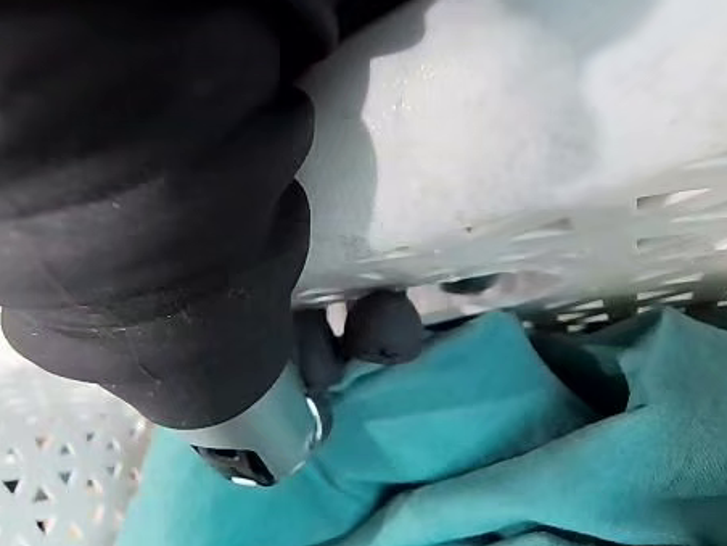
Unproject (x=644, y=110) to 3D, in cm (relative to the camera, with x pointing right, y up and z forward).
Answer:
(3.1, 1.8, 5.6)

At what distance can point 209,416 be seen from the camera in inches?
2.82

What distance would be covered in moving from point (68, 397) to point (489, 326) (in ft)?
0.48

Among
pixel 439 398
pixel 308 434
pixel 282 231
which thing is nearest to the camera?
pixel 282 231

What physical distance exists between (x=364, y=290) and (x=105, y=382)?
0.06 metres

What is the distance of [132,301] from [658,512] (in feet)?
0.37

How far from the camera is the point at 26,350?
6.1 centimetres

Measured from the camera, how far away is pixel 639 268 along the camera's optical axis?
0.10 metres

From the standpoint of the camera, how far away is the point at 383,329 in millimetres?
107

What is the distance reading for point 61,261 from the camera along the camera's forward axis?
5.0cm

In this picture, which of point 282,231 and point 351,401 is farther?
point 351,401

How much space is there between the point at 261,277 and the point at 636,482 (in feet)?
0.31

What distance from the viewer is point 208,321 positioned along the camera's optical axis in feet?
0.20

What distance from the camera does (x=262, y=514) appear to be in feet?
0.40

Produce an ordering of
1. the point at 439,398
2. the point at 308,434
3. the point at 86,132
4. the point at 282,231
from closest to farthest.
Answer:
the point at 86,132
the point at 282,231
the point at 308,434
the point at 439,398

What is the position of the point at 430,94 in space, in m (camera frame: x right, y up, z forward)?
(0.008, 0.022, 0.063)

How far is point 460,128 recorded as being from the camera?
6.4 cm

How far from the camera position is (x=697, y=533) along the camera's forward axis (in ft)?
0.33

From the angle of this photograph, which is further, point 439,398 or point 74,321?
point 439,398

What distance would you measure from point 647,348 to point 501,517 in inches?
2.11

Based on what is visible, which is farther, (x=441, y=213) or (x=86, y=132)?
(x=441, y=213)

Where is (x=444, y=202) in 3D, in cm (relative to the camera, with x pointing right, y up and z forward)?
(1.1, 1.0, 7.0)
